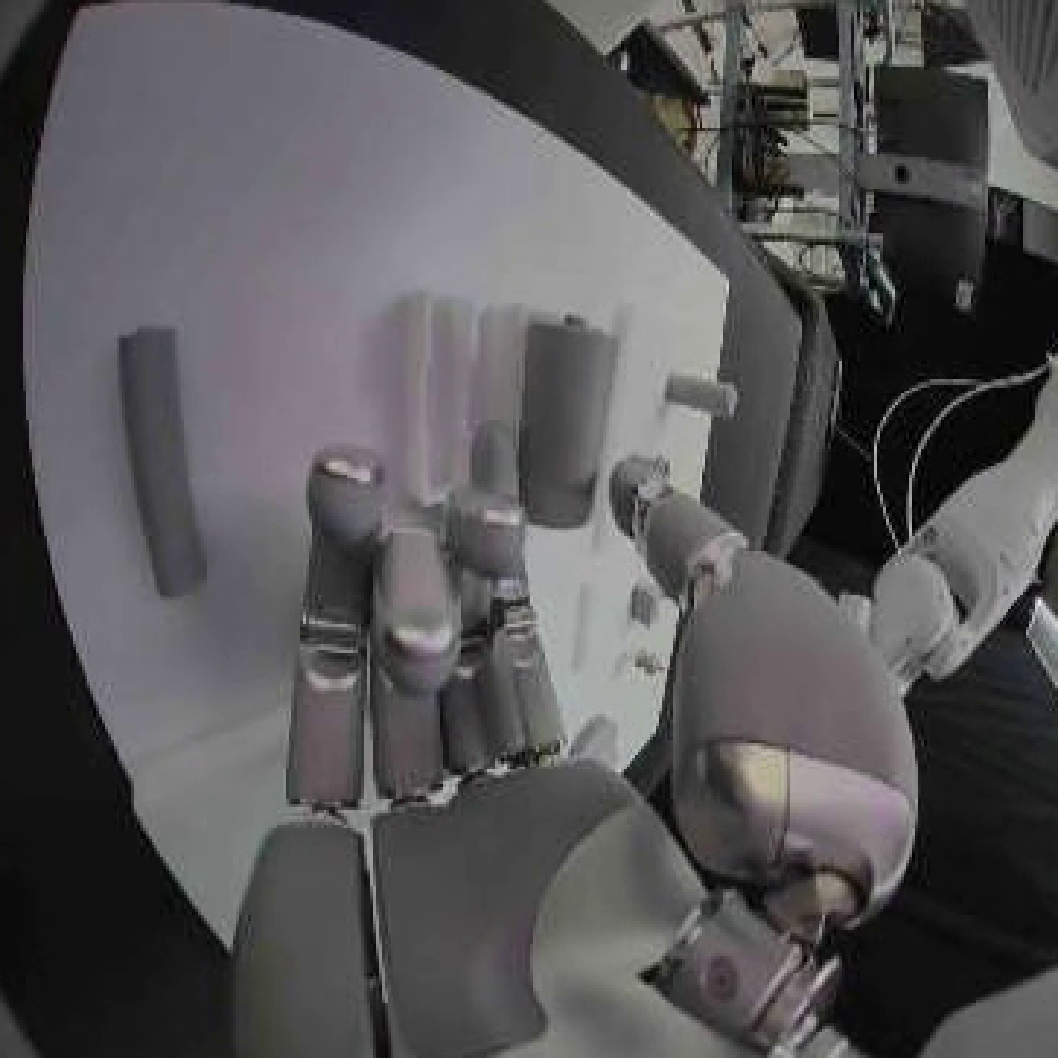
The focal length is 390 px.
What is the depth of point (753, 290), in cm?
35.2
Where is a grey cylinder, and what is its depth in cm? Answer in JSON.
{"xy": [569, 380], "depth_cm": 13.4}
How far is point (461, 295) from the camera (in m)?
0.123
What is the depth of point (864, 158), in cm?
69.0
